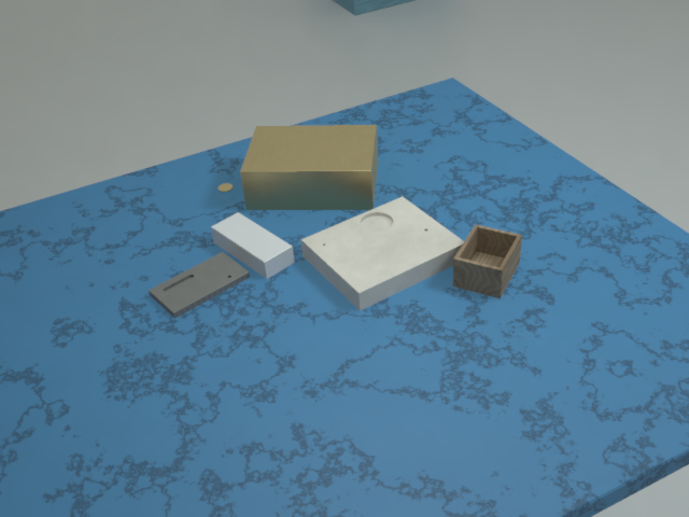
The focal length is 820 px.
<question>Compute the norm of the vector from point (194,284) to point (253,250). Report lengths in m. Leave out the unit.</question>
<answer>0.10</answer>
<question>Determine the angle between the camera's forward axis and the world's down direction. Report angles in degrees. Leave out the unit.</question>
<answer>52</answer>
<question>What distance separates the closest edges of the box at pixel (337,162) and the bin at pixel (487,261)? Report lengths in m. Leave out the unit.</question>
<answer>0.19</answer>
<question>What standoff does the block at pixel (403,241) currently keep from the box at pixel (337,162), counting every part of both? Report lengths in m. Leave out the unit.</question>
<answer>0.03</answer>
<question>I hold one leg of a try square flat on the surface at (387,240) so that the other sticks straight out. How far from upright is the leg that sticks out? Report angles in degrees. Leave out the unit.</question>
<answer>0</answer>
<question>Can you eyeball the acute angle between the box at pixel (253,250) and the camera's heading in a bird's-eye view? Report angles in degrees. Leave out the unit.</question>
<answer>41</answer>
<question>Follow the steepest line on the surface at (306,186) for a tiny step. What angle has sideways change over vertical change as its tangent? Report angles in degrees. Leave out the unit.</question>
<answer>0</answer>
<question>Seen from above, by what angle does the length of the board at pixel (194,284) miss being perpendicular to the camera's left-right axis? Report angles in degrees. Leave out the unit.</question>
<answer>52</answer>
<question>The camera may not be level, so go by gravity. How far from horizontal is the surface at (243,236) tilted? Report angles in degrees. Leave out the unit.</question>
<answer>0</answer>
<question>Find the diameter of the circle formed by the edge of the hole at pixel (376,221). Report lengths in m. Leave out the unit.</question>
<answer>0.05</answer>
